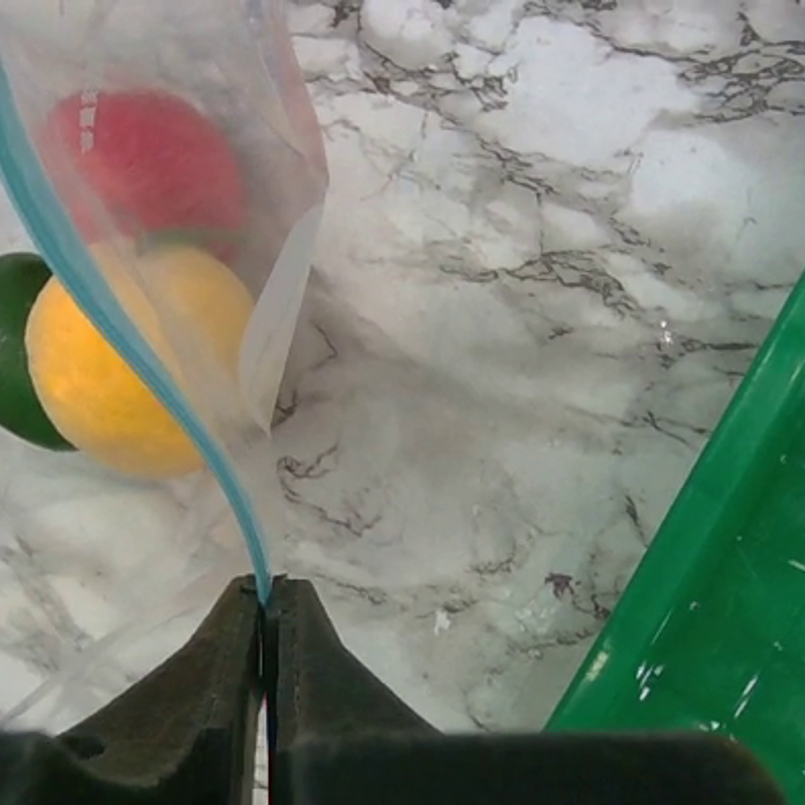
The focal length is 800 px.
Question: left or right of the jaws: the yellow fruit seen at 100,405
[A] left
[B] right
Answer: A

Question: Which way is the red fruit seen at 141,153 from the gripper, left or right?
[A] right
[B] left
Answer: B

Question: how far forward along the gripper's axis is the red fruit seen at 141,153 relative to the finger tips
[A] 913 mm
[B] 314 mm
[C] 535 mm
[D] 184 mm
Answer: D

